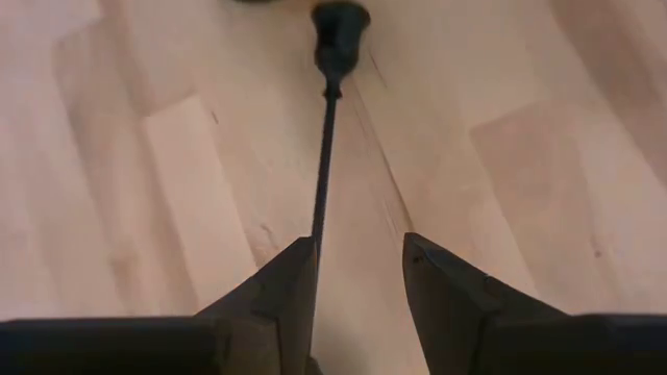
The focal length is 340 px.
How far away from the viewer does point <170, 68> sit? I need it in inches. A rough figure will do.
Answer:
8 inches.
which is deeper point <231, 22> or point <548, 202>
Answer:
Point <231, 22>.
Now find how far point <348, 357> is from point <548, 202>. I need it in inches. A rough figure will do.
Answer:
5 inches.
